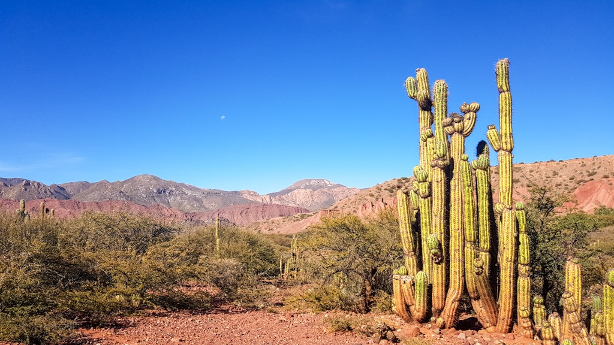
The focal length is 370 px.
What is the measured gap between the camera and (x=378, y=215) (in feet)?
47.1

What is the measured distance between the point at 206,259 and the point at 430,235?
37.6 feet

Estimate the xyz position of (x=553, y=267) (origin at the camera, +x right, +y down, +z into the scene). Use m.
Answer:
(6.21, 2.39, 9.43)

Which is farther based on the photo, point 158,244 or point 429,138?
point 158,244

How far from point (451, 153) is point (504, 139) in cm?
116

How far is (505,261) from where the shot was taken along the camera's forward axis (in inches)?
309

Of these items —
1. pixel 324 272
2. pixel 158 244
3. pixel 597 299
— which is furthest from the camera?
pixel 158 244

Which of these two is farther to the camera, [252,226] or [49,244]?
[252,226]

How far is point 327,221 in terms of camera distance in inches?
520

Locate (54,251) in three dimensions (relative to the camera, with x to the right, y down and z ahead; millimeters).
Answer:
(-7721, 2433, 11477)

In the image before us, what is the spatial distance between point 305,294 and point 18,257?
27.2ft

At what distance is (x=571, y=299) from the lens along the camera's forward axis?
668 centimetres

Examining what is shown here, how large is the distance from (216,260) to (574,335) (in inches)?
487

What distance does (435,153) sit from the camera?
340 inches

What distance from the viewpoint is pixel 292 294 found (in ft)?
47.8

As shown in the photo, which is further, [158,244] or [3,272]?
[158,244]

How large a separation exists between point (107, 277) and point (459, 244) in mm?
10959

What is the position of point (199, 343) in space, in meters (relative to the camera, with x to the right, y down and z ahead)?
(-2.41, 3.83, 8.39)

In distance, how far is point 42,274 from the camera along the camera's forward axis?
10.4m

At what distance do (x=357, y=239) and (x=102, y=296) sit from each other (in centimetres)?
762

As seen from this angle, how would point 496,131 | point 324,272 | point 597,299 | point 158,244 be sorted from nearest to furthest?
point 597,299 < point 496,131 < point 324,272 < point 158,244

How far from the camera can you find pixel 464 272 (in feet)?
27.4

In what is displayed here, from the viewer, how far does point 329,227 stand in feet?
43.0
